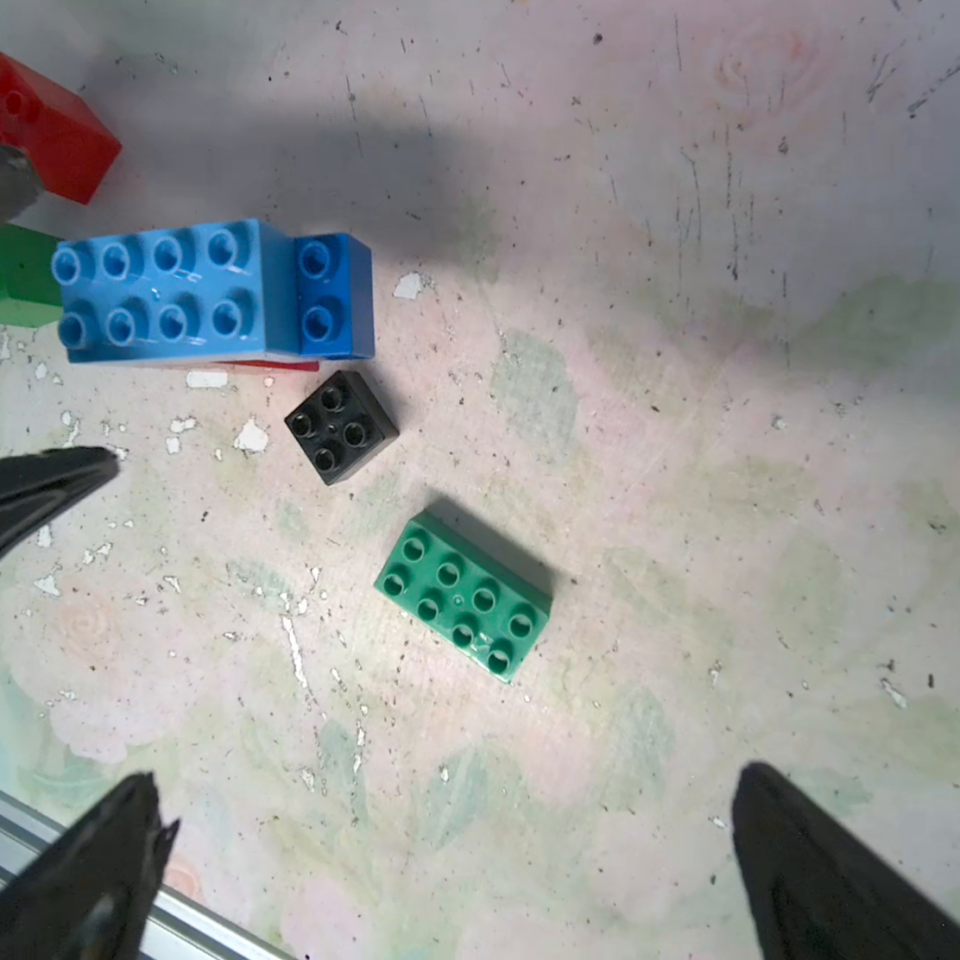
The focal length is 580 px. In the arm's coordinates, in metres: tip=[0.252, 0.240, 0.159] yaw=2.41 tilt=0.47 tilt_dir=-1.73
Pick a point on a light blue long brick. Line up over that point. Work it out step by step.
Light blue long brick: pixel (168, 291)
Spot straight below the gripper: (532, 565)
Gap right in the picture: about -0.086 m
Gap up in the picture: about 0.087 m
Picture right, in the arm's axes = (cos(yaw), sin(yaw)) = (cos(2.41), sin(2.41)) = (-0.744, 0.668)
Picture up, in the arm's axes = (-sin(yaw), cos(yaw)) = (-0.668, -0.744)
Move = gap right * picture right + gap up * picture up = -0.086 * (-0.744, 0.668) + 0.087 * (-0.668, -0.744) = (0.006, -0.122) m
New position = tip + move = (0.252, 0.240) + (0.006, -0.122) = (0.258, 0.118) m
Distance to move = sqrt(0.006^2 + (-0.122)^2) = 0.122 m
Lined up before the move (within 0.02 m)? 0.122 >= 0.02, so no
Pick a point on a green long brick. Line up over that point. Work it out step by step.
Green long brick: pixel (460, 610)
Spot straight below the gripper: (532, 565)
Gap right in the picture: about -0.025 m
Gap up in the picture: about -0.014 m
Picture right, in the arm's axes = (cos(yaw), sin(yaw)) = (cos(2.41), sin(2.41)) = (-0.744, 0.668)
Picture up, in the arm's axes = (-sin(yaw), cos(yaw)) = (-0.668, -0.744)
Move = gap right * picture right + gap up * picture up = -0.025 * (-0.744, 0.668) + (-0.014) * (-0.668, -0.744) = (0.028, -0.006) m
New position = tip + move = (0.252, 0.240) + (0.028, -0.006) = (0.280, 0.234) m
Distance to move = sqrt(0.028^2 + (-0.006)^2) = 0.029 m
Lined up before the move (within 0.02 m)? 0.029 >= 0.02, so no
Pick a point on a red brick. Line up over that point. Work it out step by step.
Red brick: pixel (45, 131)
Spot straight below the gripper: (532, 565)
Gap right in the picture: about -0.196 m
Gap up in the picture: about 0.163 m
Picture right, in the arm's axes = (cos(yaw), sin(yaw)) = (cos(2.41), sin(2.41)) = (-0.744, 0.668)
Picture up, in the arm's axes = (-sin(yaw), cos(yaw)) = (-0.668, -0.744)
Move = gap right * picture right + gap up * picture up = -0.196 * (-0.744, 0.668) + 0.163 * (-0.668, -0.744) = (0.037, -0.252) m
New position = tip + move = (0.252, 0.240) + (0.037, -0.252) = (0.289, -0.012) m
Distance to move = sqrt(0.037^2 + (-0.252)^2) = 0.255 m
Lined up before the move (within 0.02 m)? 0.255 >= 0.02, so no
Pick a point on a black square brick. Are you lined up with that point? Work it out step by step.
Black square brick: pixel (339, 426)
Spot straight below the gripper: (532, 565)
Gap right in the picture: about -0.074 m
Gap up in the picture: about 0.051 m
Picture right, in the arm's axes = (cos(yaw), sin(yaw)) = (cos(2.41), sin(2.41)) = (-0.744, 0.668)
Picture up, in the arm's axes = (-sin(yaw), cos(yaw)) = (-0.668, -0.744)
Move = gap right * picture right + gap up * picture up = -0.074 * (-0.744, 0.668) + 0.051 * (-0.668, -0.744) = (0.021, -0.087) m
New position = tip + move = (0.252, 0.240) + (0.021, -0.087) = (0.273, 0.153) m
Distance to move = sqrt(0.021^2 + (-0.087)^2) = 0.089 m
Lined up (within 0.02 m)? 0.089 >= 0.02, so no
